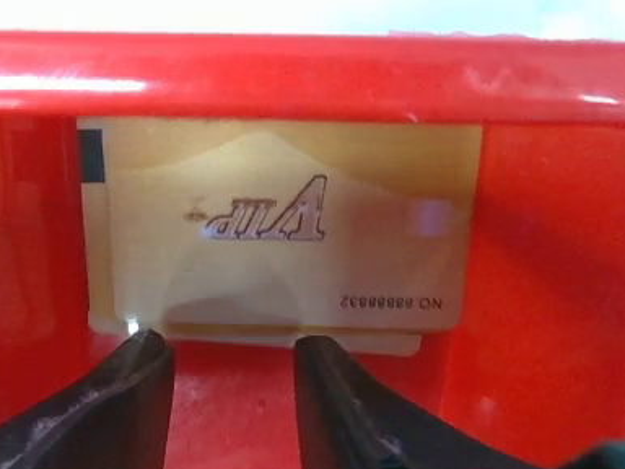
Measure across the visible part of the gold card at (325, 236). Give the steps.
Real span: about 9.0 cm
Opposite edges: (87, 230), (468, 240)
Apparent span = sqrt((468 - 87)^2 + (240 - 230)^2) = 381 px
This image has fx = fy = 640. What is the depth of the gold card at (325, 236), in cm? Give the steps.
Depth = focal length * real span / apparent span = 640 * 9.0 / 381 = 15.1 cm
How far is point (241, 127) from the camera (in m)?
0.14
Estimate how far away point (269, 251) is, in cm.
15.2
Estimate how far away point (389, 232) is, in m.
0.15
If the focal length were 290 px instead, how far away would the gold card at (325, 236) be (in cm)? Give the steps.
Depth = focal length * real span / apparent span = 290 * 9.0 / 381 = 6.9 cm
